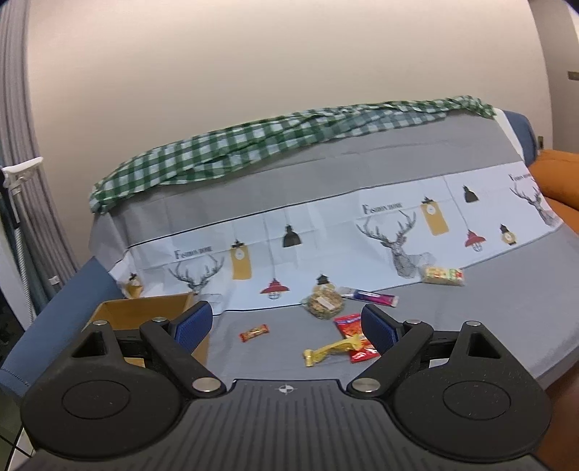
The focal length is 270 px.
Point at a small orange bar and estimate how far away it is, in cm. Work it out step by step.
Location: (254, 332)
Opposite edges: (240, 339), (268, 327)
Span in the image = sqrt((268 - 240)**2 + (339 - 327)**2) = 30 px
Real span ~ 7.1 cm
Distance = focal length * real span / span in the image = 270 * 7.1 / 30 = 63.9 cm
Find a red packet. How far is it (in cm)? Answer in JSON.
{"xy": [349, 326], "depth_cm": 56.2}
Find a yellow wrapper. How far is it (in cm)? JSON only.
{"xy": [331, 350], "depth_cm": 49.2}
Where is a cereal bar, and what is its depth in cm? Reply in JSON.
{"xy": [443, 276], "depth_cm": 60.6}
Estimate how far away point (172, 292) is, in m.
0.809
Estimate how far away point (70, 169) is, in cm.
87.4
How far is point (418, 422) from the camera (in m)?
0.041
